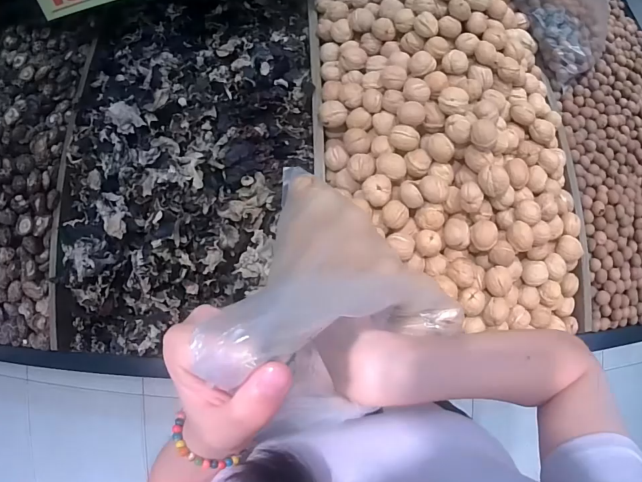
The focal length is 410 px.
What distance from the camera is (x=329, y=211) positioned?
0.366m

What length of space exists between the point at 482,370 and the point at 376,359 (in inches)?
3.48

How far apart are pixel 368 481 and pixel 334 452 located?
0.111 ft

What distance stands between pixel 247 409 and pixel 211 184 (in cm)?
43.0

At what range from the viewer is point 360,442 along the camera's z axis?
0.261 metres

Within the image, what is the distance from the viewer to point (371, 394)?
0.272 m

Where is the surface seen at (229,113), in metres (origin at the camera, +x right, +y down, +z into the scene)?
(-0.126, -0.180, 0.547)

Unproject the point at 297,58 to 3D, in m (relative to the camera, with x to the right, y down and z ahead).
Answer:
(-0.033, -0.280, 0.586)

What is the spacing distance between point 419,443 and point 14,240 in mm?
640

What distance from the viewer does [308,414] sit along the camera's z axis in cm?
21.9

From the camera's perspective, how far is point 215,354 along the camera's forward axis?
0.505ft

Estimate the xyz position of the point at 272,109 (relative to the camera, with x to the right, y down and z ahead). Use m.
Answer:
(-0.068, -0.188, 0.565)

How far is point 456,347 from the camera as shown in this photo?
28.8 centimetres

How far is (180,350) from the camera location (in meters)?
0.166

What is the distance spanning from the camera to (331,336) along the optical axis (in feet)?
0.991

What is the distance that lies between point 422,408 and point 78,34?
2.707ft

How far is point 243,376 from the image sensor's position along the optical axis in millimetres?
149
